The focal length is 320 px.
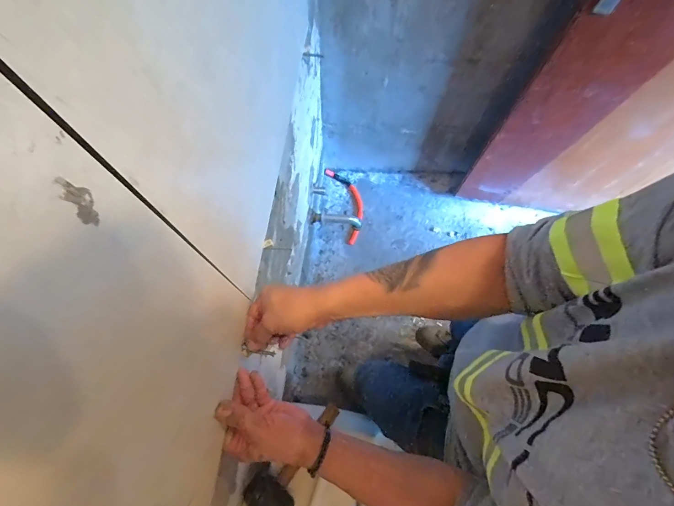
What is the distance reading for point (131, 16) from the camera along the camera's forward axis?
2.179 ft

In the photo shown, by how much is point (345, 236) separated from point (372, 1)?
886 millimetres

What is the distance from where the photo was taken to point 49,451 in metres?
0.149

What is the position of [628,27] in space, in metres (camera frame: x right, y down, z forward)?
(0.688, -0.531, 0.762)

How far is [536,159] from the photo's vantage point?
1217 mm

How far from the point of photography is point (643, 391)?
0.202 m

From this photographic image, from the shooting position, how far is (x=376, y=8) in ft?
3.011

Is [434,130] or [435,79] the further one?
[434,130]

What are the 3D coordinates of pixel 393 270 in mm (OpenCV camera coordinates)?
(67, 21, 381)

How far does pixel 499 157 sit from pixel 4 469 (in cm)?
139.8

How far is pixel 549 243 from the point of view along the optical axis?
283 mm

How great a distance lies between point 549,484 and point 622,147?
133.8 cm

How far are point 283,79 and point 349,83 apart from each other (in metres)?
0.446

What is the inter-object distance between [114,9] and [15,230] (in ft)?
2.584

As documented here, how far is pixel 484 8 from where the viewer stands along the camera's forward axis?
88.8cm

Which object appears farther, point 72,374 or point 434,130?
point 434,130

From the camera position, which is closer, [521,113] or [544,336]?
[544,336]

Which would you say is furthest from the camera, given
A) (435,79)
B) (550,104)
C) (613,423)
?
(435,79)

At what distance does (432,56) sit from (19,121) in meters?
1.173

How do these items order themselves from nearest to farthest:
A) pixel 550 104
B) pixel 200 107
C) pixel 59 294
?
pixel 59 294
pixel 200 107
pixel 550 104

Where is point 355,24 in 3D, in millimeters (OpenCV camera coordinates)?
(55, -683, 965)

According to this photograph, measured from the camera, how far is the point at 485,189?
1.439 metres

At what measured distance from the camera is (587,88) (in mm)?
924
